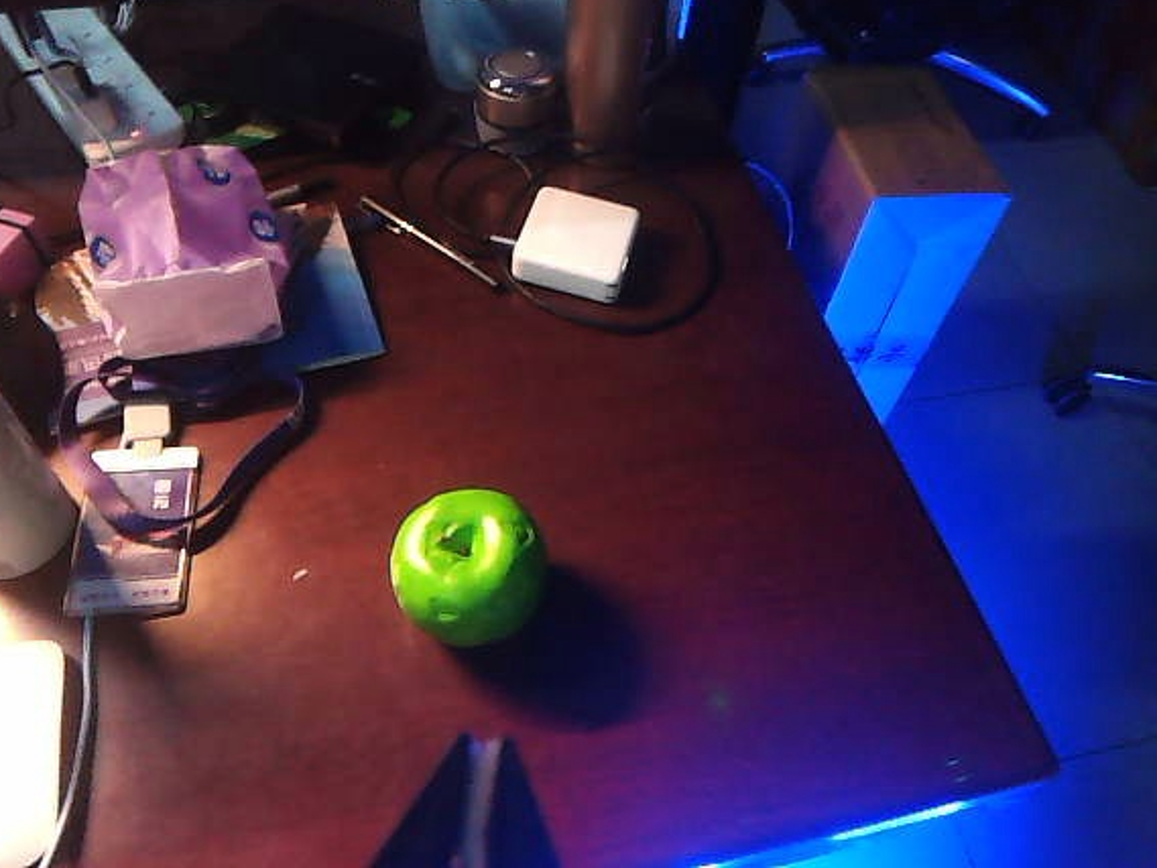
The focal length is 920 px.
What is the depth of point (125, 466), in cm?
55.5
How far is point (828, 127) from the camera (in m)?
0.77
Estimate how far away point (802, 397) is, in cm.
62.8
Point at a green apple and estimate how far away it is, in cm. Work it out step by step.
Position in the image: (466, 564)
Endpoints: (467, 488), (467, 645)
Apparent size = 645 − 488 = 157 px
True size ≈ 8.0 cm
Distance from the camera = focal length × true size ÷ apparent size = 920 × 8.0 ÷ 157 = 46.9 cm
